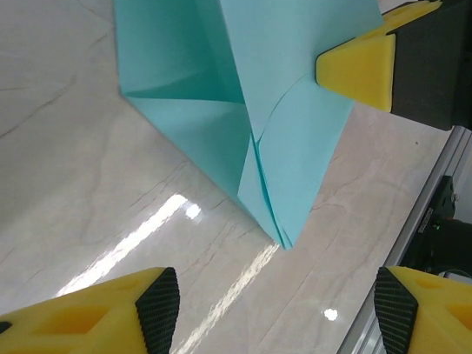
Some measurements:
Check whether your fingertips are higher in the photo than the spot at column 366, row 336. Yes.
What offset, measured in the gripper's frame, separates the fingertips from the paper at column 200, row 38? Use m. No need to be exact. Travel 0.03 m to the left, 0.05 m up and 0.09 m forward.
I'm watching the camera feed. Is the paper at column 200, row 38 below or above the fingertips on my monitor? In the shot, the paper at column 200, row 38 is above the fingertips.
